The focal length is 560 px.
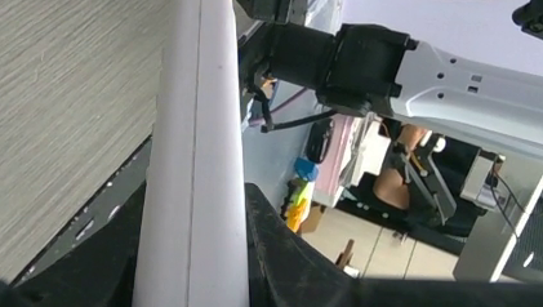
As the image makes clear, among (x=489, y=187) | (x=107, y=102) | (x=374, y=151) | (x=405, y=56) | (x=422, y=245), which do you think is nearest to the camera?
(x=107, y=102)

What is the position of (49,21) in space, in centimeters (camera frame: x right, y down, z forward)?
(-11.4, -6.8, 27.2)

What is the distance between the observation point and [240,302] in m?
0.075

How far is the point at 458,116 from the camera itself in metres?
0.521

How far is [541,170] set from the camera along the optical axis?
1.068 m

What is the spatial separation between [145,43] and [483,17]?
1.975ft

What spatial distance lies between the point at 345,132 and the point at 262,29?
51.1cm

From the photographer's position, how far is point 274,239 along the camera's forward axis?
0.098 meters

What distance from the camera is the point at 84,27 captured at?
0.984ft

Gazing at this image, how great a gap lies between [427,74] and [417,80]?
0.011m

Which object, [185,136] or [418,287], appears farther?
[185,136]

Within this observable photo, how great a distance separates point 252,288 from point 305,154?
920 millimetres

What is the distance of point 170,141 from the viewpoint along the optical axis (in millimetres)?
96

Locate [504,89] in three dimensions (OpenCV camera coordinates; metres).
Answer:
(0.201, -0.057, 0.507)

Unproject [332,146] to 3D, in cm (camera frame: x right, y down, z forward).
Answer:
(11.0, -1.5, 107.1)

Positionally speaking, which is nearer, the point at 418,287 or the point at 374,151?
the point at 418,287

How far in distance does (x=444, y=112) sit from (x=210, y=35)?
0.439 meters

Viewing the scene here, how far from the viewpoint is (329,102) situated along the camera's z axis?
1.873 feet

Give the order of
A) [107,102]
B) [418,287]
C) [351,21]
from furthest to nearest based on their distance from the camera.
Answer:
[351,21]
[107,102]
[418,287]

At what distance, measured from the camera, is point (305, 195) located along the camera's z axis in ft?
3.304

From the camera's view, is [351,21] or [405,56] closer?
[405,56]

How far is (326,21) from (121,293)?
0.788 m

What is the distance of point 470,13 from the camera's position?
820 millimetres
